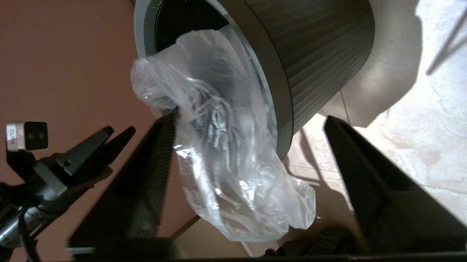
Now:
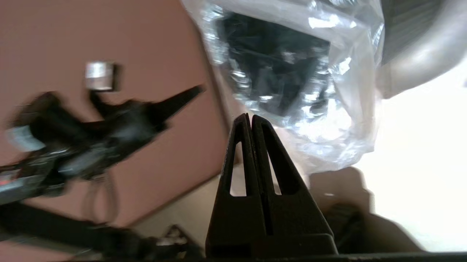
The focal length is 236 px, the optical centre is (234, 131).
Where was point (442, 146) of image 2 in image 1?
[410, 167]
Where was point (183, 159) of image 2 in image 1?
[174, 196]
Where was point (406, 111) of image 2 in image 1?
[369, 135]
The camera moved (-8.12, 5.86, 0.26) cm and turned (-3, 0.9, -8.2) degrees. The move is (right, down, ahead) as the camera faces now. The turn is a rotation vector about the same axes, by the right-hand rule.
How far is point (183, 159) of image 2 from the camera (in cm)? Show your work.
In image 1: (174, 196)
Lens distortion: small
Without the rotation = (174, 196) rotated by (3, -0.9, 8.2) degrees = (163, 174)
Shift in x = 163 - 183 = -20 px
Pixels from centre = 163 - 234 = -71 px
Depth = (focal length * move right - pixels from centre * move ahead) / shift = (236 * (-8.12) - (-71) * 0.26) / (-20) = (-1916.32 - (-18.46)) / (-20) = -1897.86 / (-20) = 94.9 cm
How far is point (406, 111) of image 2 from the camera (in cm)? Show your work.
In image 1: (369, 135)
Lens distortion: small
Without the rotation = (369, 135) rotated by (3, -0.9, 8.2) degrees = (363, 141)
Shift in x = 363 - 406 = -43 px
Pixels from centre = 363 - 234 = 129 px
Depth = (focal length * move right - pixels from centre * move ahead) / shift = (236 * (-8.12) - 129 * 0.26) / (-43) = (-1916.32 - 33.54) / (-43) = -1949.86 / (-43) = 45.3 cm
